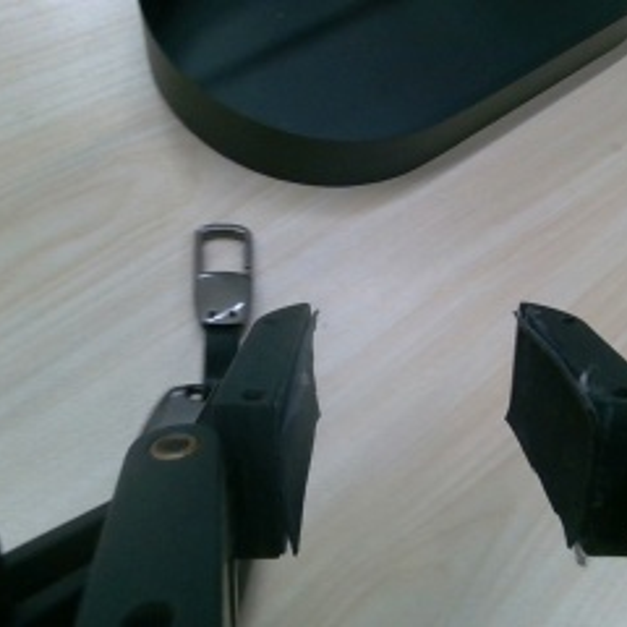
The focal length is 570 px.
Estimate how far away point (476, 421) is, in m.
0.207
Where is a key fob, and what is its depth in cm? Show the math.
Pixel: (220, 280)
Edge pixels: (194, 303), (252, 303)
Apparent span = 252 - 194 = 58 px
Actual span: about 2.0 cm
Depth = focal length * actual span / apparent span = 570 * 2.0 / 58 = 19.7 cm
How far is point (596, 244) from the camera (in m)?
0.249
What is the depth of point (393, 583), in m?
0.181
